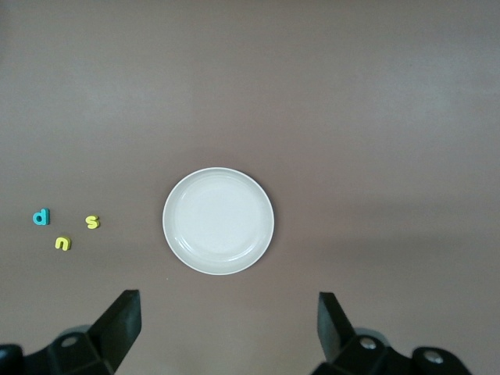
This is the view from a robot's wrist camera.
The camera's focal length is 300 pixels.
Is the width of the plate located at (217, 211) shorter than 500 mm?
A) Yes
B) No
A)
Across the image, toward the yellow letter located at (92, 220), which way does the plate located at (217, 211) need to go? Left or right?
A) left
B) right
A)
